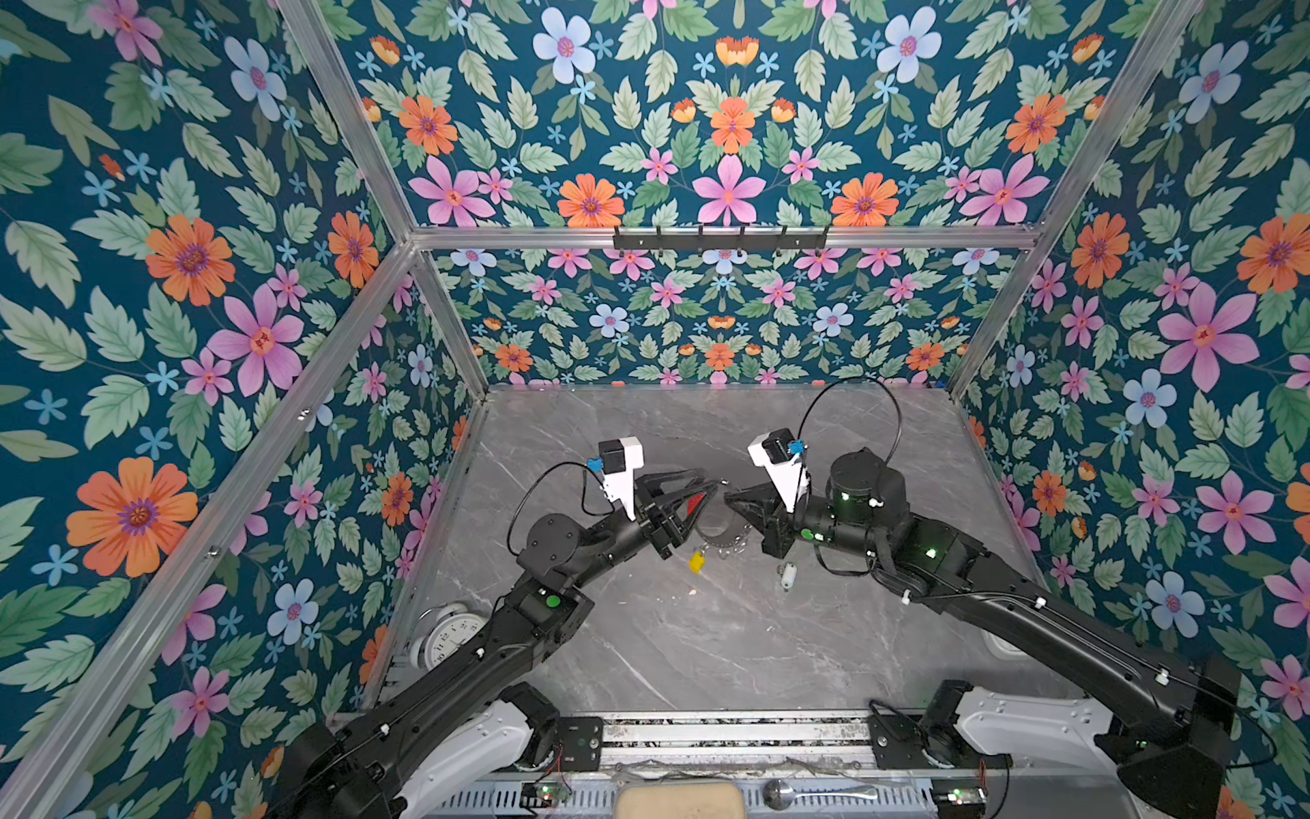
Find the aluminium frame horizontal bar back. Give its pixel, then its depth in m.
(423, 240), 0.945 m
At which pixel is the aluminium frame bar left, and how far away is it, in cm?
(248, 489), 59.4 cm
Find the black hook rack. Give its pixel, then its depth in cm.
(659, 241), 93.6 cm
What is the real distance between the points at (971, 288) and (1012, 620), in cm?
82.0
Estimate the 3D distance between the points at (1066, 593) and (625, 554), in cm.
84.7
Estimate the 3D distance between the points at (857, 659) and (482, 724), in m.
0.583
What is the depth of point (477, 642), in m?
0.513
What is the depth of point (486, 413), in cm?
120.9
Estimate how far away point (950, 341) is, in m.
1.171
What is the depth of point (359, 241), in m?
0.842
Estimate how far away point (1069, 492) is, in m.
0.916
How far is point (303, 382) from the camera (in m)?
0.696
